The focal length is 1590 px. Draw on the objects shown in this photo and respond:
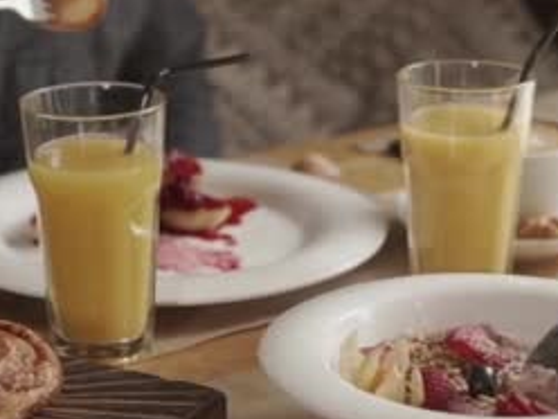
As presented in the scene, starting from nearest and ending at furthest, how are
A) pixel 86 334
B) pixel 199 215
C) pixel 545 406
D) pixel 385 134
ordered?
pixel 545 406 → pixel 86 334 → pixel 199 215 → pixel 385 134

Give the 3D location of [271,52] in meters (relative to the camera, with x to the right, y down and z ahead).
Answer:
(-0.01, -0.29, 2.96)

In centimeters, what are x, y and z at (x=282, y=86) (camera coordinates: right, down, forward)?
(1, -22, 292)

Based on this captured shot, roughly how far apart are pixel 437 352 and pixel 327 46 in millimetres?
2015

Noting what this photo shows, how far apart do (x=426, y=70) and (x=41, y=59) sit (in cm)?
66

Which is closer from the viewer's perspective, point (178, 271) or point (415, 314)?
point (415, 314)

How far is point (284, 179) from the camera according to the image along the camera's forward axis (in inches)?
60.3

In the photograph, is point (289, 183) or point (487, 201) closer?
point (487, 201)

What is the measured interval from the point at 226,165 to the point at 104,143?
16.6 inches

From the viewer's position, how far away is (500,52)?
3047 millimetres

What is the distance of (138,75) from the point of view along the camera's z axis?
6.78ft

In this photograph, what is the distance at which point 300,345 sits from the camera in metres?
1.01

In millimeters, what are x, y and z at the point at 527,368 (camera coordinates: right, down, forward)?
(159, 101, 1029)

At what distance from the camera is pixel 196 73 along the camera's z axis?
6.70ft

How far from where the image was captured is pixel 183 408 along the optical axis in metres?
1.00

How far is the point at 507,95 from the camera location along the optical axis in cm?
126

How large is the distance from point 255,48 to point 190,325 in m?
1.76

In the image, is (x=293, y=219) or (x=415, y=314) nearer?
(x=415, y=314)

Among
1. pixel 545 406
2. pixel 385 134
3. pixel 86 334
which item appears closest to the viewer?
pixel 545 406

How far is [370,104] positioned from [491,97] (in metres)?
1.73

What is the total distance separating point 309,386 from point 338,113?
201 cm

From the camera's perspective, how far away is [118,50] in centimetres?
200

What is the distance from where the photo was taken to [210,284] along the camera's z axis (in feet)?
4.09
